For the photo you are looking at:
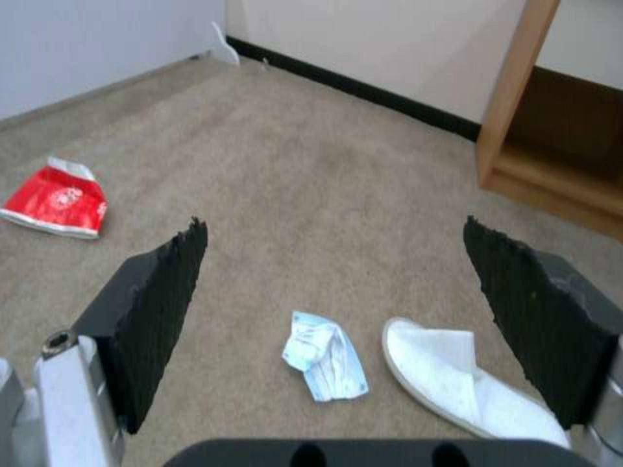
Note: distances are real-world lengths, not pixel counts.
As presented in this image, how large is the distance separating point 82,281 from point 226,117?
598 millimetres

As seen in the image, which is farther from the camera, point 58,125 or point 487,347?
point 58,125

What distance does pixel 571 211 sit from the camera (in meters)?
0.91

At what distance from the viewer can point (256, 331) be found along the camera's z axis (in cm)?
50.9

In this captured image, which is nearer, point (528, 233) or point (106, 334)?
point (106, 334)

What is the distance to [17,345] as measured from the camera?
0.43 m

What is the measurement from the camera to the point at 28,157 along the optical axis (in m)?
0.71

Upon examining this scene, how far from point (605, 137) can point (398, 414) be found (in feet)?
3.60

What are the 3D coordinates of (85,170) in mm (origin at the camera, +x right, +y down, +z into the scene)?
(-433, -90, 602)

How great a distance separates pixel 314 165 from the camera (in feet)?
2.93

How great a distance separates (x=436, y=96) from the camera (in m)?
1.21

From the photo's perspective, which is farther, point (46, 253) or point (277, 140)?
point (277, 140)

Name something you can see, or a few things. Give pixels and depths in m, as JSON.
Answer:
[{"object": "pale-blue tissue", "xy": [326, 355], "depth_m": 0.479}, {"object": "white slipper", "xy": [467, 383], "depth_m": 0.466}]

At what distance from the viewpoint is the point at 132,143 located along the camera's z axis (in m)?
0.82

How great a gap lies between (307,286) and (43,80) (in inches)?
31.52

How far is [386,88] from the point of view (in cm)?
127.3

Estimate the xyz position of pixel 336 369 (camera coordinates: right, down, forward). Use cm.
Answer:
(3.6, 15.2, 47.1)

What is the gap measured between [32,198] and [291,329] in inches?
20.08
